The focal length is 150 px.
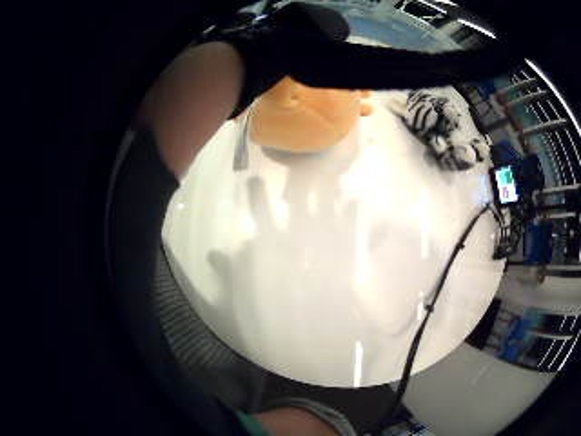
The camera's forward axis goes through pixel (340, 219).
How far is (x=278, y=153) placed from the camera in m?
0.201

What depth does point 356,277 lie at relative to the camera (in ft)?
0.584

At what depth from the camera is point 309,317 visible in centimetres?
16.0

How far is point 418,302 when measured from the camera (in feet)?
0.582

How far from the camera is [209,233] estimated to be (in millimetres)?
164

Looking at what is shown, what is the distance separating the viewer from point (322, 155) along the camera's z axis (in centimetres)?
20.7

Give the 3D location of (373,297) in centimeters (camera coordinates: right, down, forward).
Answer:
(4.2, 10.1, 17.5)

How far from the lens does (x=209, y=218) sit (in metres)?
0.168

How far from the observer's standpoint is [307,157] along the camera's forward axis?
8.04 inches

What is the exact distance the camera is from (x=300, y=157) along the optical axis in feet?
0.666
